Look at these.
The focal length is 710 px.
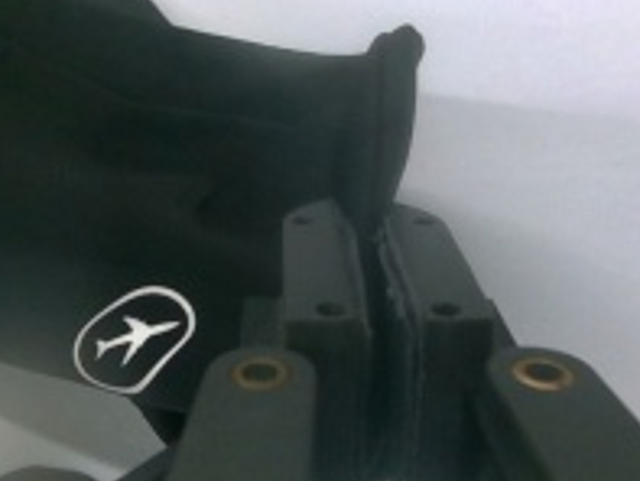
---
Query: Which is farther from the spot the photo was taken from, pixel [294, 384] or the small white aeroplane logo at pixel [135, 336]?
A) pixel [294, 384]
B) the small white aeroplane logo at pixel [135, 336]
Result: B) the small white aeroplane logo at pixel [135, 336]
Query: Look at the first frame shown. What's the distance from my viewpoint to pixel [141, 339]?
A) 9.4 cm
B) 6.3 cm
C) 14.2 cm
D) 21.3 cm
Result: C) 14.2 cm
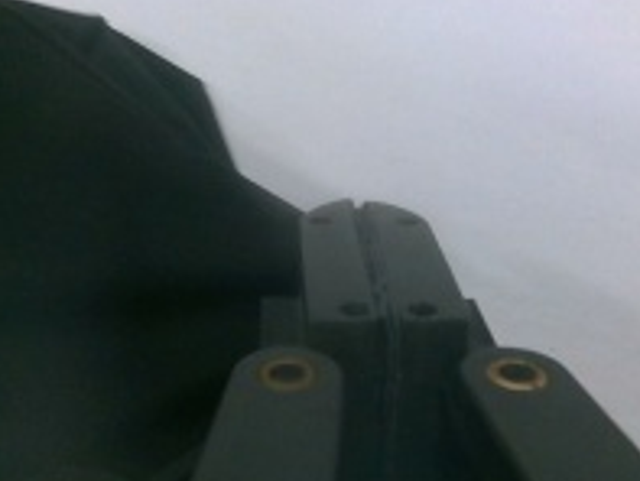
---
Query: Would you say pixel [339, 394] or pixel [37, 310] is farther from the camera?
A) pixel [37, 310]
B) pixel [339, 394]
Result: A) pixel [37, 310]
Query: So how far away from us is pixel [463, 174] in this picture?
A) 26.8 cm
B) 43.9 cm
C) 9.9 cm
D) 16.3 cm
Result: D) 16.3 cm
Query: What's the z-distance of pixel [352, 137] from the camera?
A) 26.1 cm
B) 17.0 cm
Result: B) 17.0 cm
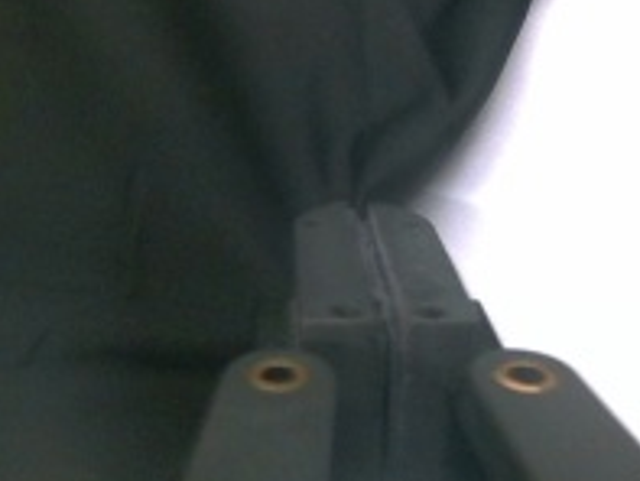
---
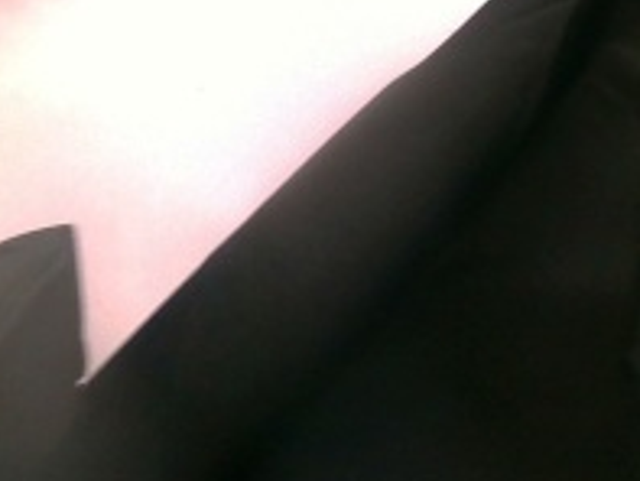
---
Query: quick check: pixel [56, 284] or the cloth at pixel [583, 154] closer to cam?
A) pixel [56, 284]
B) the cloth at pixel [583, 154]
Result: A) pixel [56, 284]
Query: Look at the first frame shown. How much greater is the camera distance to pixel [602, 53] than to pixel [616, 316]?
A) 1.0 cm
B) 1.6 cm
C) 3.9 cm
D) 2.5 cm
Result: C) 3.9 cm
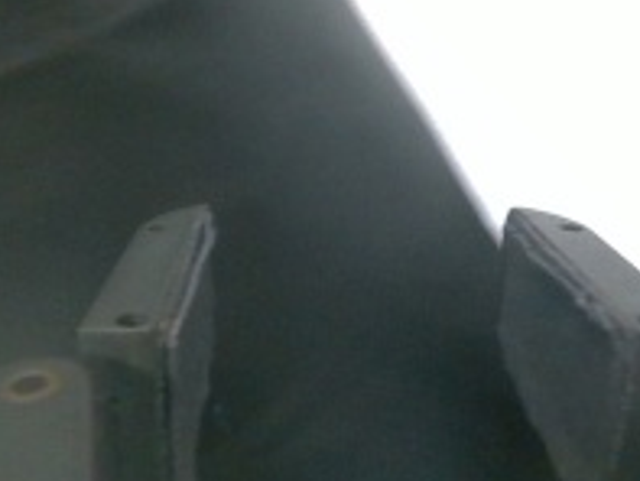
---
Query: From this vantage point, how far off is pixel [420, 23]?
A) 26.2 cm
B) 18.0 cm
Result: B) 18.0 cm
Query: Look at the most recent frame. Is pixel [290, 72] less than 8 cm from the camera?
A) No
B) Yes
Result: A) No
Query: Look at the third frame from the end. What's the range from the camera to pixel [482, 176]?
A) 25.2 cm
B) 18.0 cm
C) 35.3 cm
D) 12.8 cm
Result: D) 12.8 cm
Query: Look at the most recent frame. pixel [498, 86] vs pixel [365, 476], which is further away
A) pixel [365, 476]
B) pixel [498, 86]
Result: B) pixel [498, 86]
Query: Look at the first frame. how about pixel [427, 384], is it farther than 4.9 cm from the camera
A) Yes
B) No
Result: A) Yes
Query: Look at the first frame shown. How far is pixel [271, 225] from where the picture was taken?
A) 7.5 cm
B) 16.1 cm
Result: B) 16.1 cm
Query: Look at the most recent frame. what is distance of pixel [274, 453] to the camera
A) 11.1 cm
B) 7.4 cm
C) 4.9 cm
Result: A) 11.1 cm
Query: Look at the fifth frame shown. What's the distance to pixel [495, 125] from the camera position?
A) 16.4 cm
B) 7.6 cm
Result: A) 16.4 cm
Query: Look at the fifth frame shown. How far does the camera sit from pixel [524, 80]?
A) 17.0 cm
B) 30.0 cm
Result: A) 17.0 cm
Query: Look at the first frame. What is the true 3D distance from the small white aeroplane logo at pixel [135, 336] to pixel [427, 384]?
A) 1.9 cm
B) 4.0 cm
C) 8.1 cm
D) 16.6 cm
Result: C) 8.1 cm
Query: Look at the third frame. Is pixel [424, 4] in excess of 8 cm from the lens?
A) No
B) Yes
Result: B) Yes
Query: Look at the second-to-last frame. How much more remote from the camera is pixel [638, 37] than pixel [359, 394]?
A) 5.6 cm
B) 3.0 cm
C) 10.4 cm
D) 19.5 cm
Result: A) 5.6 cm
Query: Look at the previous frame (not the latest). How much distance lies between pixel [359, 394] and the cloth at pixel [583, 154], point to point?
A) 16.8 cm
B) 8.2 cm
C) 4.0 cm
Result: B) 8.2 cm
